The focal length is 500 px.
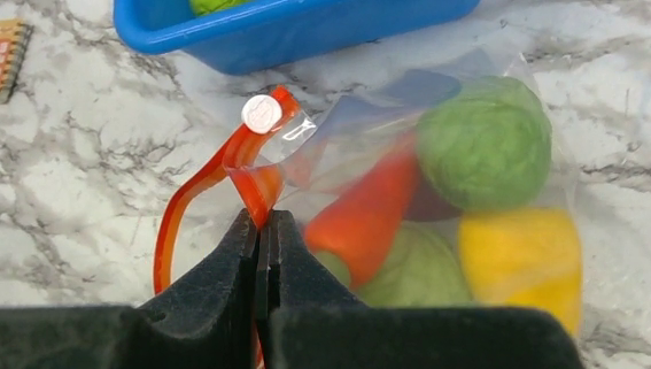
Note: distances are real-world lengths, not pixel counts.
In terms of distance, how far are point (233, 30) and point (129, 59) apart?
22.9 cm

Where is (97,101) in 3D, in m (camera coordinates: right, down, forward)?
(-0.245, -0.088, 0.512)

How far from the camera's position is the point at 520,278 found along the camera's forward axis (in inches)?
11.32

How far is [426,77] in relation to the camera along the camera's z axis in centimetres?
41.8

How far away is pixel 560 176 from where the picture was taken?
36.8cm

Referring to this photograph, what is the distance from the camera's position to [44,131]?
52.2 centimetres

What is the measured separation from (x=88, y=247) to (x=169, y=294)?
0.441m

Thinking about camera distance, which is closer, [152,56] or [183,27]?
[183,27]

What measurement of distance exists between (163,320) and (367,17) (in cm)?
35.8

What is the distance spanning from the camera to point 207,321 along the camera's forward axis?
0.069 meters

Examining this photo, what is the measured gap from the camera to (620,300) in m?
0.352

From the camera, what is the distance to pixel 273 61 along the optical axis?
446 millimetres

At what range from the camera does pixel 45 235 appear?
490mm

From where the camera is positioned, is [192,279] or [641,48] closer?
[192,279]

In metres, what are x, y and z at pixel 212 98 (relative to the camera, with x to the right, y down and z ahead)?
(-0.110, -0.084, 0.474)

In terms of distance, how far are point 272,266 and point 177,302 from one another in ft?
0.080

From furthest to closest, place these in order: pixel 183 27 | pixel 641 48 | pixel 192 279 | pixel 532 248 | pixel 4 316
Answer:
pixel 641 48
pixel 183 27
pixel 532 248
pixel 192 279
pixel 4 316

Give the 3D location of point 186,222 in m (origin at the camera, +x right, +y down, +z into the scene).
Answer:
(-0.128, 0.035, 0.450)

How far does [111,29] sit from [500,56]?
405mm

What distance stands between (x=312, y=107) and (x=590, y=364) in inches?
11.13

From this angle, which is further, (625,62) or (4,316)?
(625,62)

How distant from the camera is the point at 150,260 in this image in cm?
45.1

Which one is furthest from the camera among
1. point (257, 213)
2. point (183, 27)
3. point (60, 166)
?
point (60, 166)
